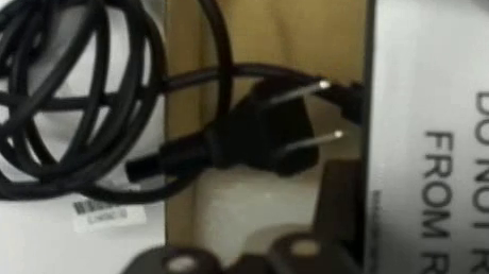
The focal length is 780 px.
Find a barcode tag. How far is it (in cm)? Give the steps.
Pixel: (99, 215)
Edge pixels: (74, 216), (145, 212)
Apparent span = √((145 − 74)² + (216 − 212)²) = 71 px
True span ≈ 2.7 cm
Distance from the camera = focal length × true span / apparent span = 780 × 2.7 / 71 = 29.7 cm
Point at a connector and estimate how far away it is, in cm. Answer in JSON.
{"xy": [259, 137], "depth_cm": 26.4}
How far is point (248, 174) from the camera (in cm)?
28.1
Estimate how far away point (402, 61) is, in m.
0.14
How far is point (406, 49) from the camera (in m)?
0.14
